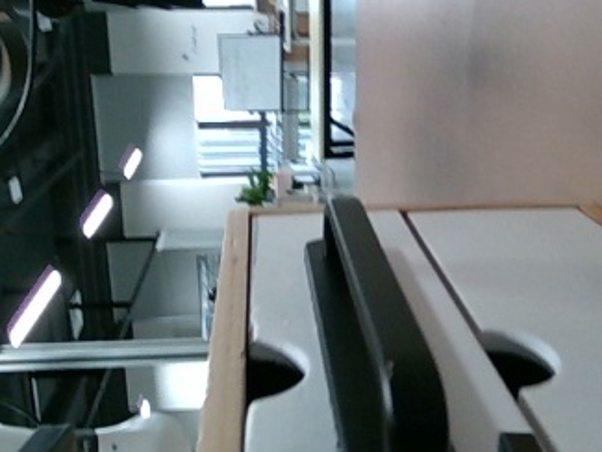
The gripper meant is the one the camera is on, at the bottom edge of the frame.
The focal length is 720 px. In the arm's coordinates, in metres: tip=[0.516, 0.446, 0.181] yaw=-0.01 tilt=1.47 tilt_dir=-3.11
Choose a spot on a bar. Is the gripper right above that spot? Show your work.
Bar: pixel (384, 404)
Where the gripper would land: right of the picture
Error right in the picture ≈ 0.006 m, after correcting for the viewing angle (in raw pixels, the point is left of the landing spot)
Error up in the picture ≈ 0.011 m
Picture right, in the arm's axes = (cos(yaw), sin(yaw)) = (cos(-0.01), sin(-0.01)) = (1.000, -0.010)
Picture up, in the arm's axes = (-sin(yaw), cos(yaw)) = (0.010, 1.000)
Move = error right · picture right + error up · picture up = 0.006 · (1.000, -0.010) + 0.011 · (0.010, 1.000) = (0.006, 0.011) m
Target = tip + move = (0.516, 0.446) + (0.006, 0.011) = (0.522, 0.457) m
Length of the move = √(0.006² + 0.011²) = 0.013 m
Lined up (within 0.02 m)? 0.013 < 0.02, so yes
